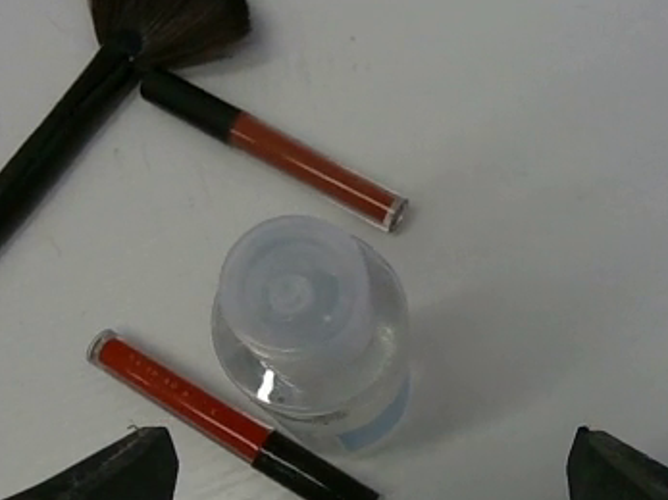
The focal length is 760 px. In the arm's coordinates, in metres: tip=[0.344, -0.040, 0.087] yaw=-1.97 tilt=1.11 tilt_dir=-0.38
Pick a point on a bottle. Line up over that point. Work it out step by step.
Bottle: at (310, 308)
Going straight down, the gripper lands at: (383, 479)
Gap right in the picture ≈ -0.008 m
Gap up in the picture ≈ 0.022 m
Picture right, in the arm's axes = (cos(yaw), sin(yaw)) = (cos(-1.97), sin(-1.97)) = (-0.389, -0.921)
Picture up, in the arm's axes = (-sin(yaw), cos(yaw)) = (0.921, -0.389)
Move = gap right · picture right + gap up · picture up = -0.008 · (-0.389, -0.921) + 0.022 · (0.921, -0.389) = (0.023, -0.001) m
Target = tip + move = (0.344, -0.040) + (0.023, -0.001) = (0.367, -0.041) m
Distance to move = √(0.023² + (-0.001)²) = 0.023 m
Lined up already (within 0.02 m)? 0.023 ≥ 0.02, so no
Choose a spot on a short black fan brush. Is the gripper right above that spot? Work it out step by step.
Short black fan brush: at (166, 10)
Going straight down, the gripper lands at: (383, 479)
Gap right in the picture ≈ -0.077 m
Gap up in the picture ≈ 0.166 m
Picture right, in the arm's axes = (cos(yaw), sin(yaw)) = (cos(-1.97), sin(-1.97)) = (-0.389, -0.921)
Picture up, in the arm's axes = (-sin(yaw), cos(yaw)) = (0.921, -0.389)
Move = gap right · picture right + gap up · picture up = -0.077 · (-0.389, -0.921) + 0.166 · (0.921, -0.389) = (0.183, 0.006) m
Target = tip + move = (0.344, -0.040) + (0.183, 0.006) = (0.527, -0.034) m
Distance to move = √(0.183² + 0.006²) = 0.183 m
Lined up (within 0.02 m)? 0.183 ≥ 0.02, so no
